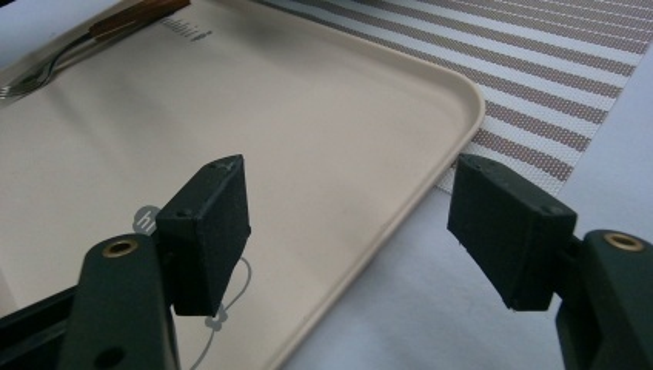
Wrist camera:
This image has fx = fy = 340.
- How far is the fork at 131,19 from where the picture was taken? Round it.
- 0.32m
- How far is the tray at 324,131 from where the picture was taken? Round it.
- 0.21m
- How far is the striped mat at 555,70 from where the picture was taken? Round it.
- 0.20m
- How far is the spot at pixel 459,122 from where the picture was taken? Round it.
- 0.19m
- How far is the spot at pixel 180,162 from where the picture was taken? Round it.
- 0.21m
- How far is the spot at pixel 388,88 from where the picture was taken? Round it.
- 0.22m
